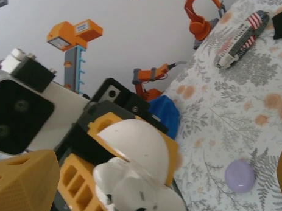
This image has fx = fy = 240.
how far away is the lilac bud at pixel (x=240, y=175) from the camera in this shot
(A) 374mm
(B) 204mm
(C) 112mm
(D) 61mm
A
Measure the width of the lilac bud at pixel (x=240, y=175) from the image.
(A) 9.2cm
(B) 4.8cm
B
